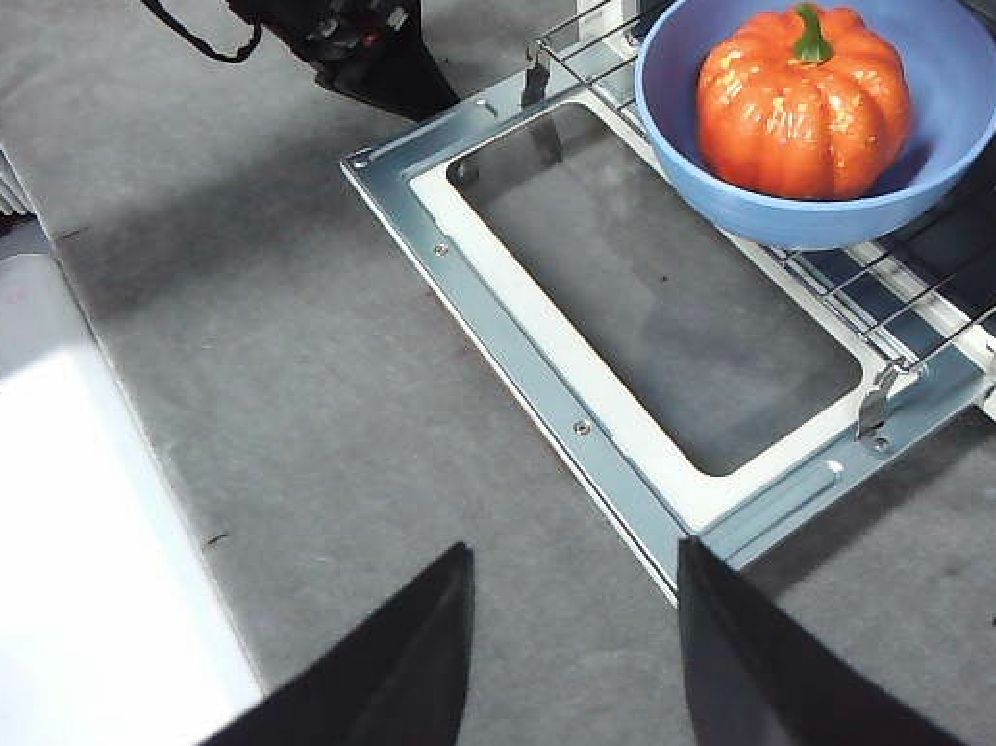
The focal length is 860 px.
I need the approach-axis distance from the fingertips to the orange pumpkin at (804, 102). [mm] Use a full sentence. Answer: The axial distance from the jaws to the orange pumpkin at (804, 102) is 225mm.
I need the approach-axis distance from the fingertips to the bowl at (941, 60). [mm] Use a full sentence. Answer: The axial distance from the jaws to the bowl at (941, 60) is 264mm.
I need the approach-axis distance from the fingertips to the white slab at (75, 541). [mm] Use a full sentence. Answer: The axial distance from the jaws to the white slab at (75, 541) is 236mm.
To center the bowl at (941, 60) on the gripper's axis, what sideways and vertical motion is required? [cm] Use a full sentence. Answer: The alignment correction needed for the bowl at (941, 60) in the gripper's own frame is 14.8cm right and 5.9cm up.
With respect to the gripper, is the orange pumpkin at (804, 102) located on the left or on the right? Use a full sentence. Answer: Horizontally, the orange pumpkin at (804, 102) is offset from the gripper to the right.
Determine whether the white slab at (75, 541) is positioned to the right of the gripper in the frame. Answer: No
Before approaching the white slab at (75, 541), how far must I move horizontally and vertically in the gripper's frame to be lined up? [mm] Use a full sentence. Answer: The sideways and vertical offset from the gripper's axis to the white slab at (75, 541) is 225mm left and 147mm down.
